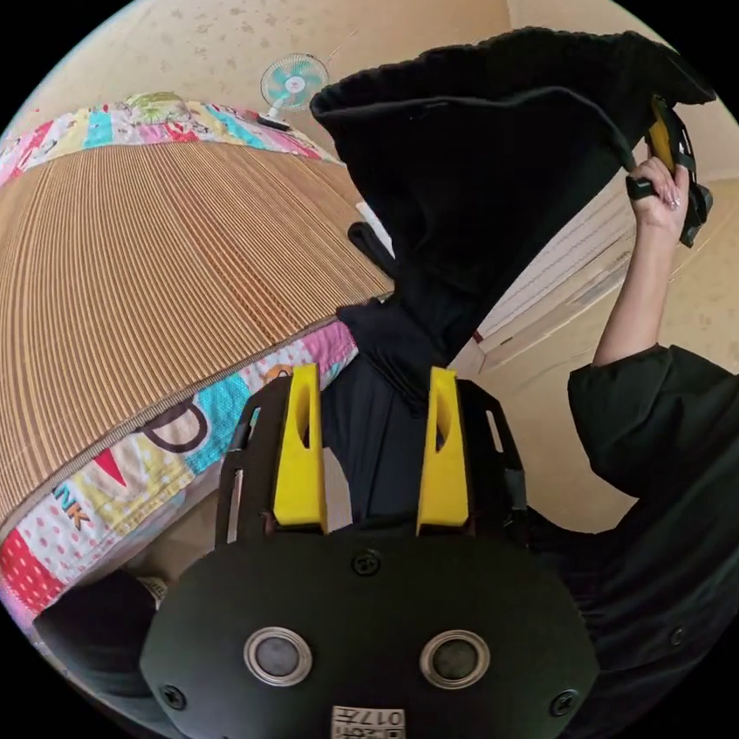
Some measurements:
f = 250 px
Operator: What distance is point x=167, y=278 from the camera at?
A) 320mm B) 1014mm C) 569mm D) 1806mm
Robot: A)
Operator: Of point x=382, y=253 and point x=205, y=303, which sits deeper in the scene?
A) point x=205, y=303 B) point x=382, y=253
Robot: B)
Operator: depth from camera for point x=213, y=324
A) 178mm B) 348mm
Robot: B)
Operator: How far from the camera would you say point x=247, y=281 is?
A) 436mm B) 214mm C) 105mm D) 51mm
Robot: A)
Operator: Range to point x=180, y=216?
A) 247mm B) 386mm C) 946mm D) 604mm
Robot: B)
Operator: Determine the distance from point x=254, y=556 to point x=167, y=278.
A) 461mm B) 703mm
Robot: A)
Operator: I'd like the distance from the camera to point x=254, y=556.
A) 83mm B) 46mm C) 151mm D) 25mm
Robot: B)
